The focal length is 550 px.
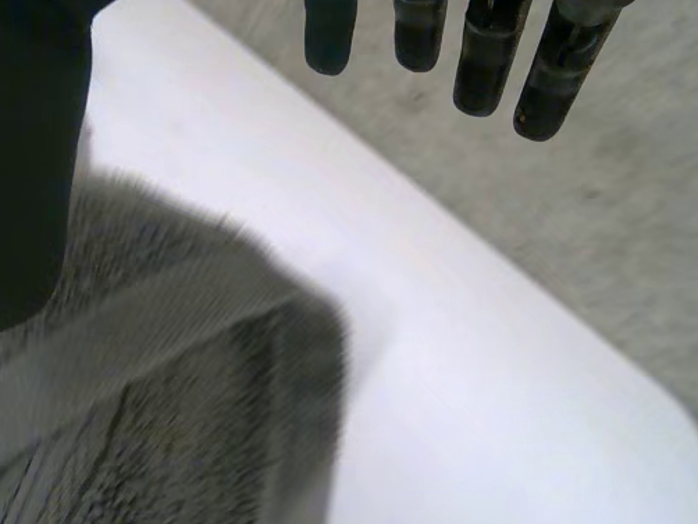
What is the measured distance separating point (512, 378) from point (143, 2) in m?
0.533

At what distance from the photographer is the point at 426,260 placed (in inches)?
20.52

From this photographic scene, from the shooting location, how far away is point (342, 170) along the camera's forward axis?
553 mm

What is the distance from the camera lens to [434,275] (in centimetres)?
51.1

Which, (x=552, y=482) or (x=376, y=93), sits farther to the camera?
(x=376, y=93)

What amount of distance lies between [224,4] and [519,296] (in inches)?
18.42

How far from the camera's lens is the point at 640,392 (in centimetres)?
56.7

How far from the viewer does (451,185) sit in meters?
0.612

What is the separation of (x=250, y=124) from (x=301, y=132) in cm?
6.2

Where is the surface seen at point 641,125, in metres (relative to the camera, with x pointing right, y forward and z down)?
(0.273, 0.528, -0.127)

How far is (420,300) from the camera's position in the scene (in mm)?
473

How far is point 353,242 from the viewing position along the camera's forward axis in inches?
18.74

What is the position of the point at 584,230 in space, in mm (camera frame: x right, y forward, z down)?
(241, 579, -33)

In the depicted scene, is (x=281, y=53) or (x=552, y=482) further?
(x=281, y=53)

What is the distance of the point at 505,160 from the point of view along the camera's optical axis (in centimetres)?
58.2

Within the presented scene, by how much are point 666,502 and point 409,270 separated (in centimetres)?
27.6

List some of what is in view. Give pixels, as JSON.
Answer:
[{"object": "towel", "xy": [149, 419]}]
